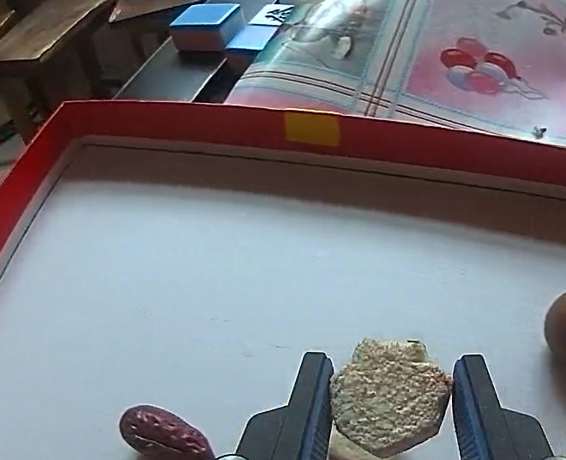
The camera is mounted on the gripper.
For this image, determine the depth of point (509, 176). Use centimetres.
21.0

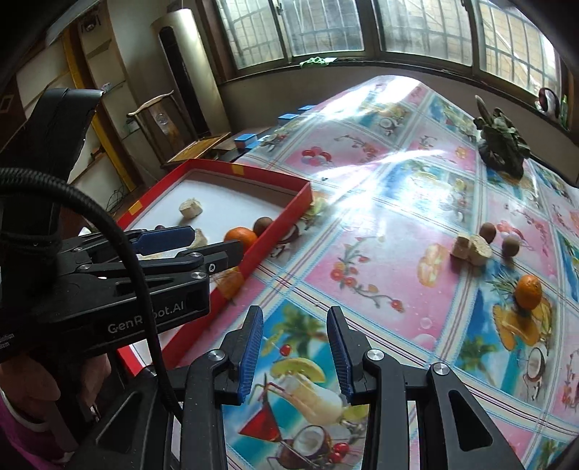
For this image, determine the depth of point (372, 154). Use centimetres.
30.7

